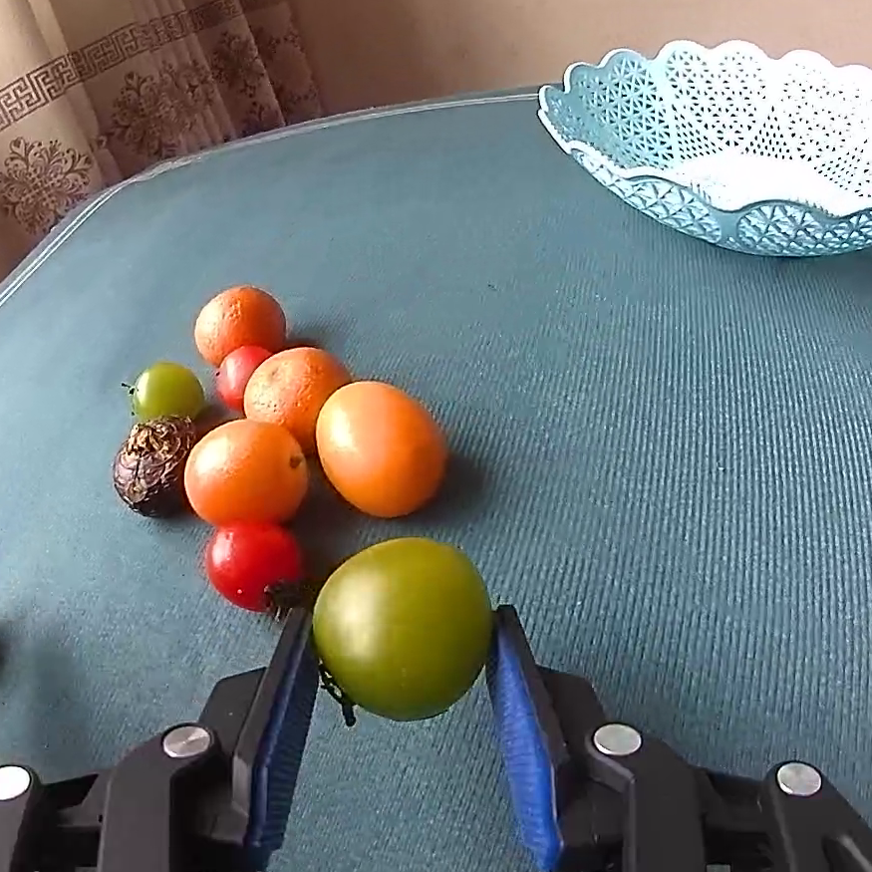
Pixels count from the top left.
After an up-down flip of the picture, where would the dark wrinkled fruit located at [149, 464] sit relative to the big green tomato located at [405, 613]: left or right? Answer: left
In the camera image, is it false that the big green tomato located at [405, 613] isn't on the dark wrinkled fruit located at [149, 464]'s right? Answer: yes
Should a person facing the camera turn left to look at the light blue lattice basket located at [792, 154]? Answer: yes
